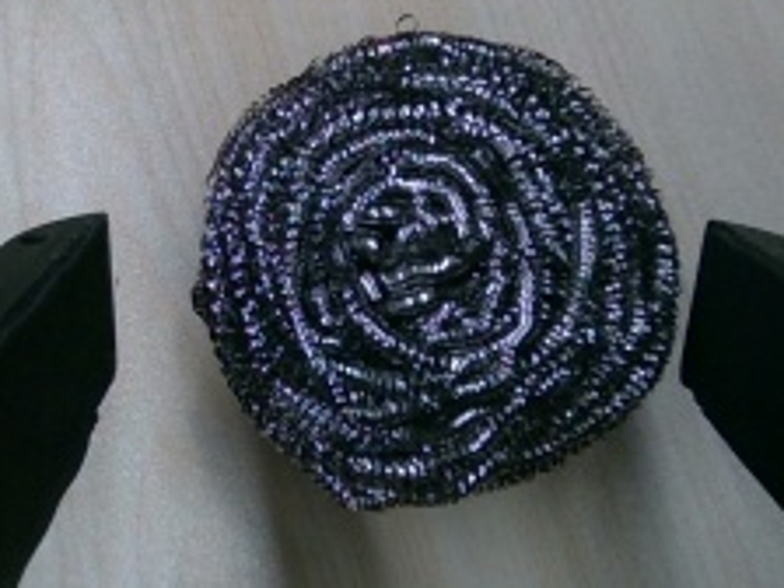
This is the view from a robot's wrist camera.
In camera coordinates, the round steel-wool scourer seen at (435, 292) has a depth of 8.8 centimetres.
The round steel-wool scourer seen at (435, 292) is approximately 5.5 centimetres in width.
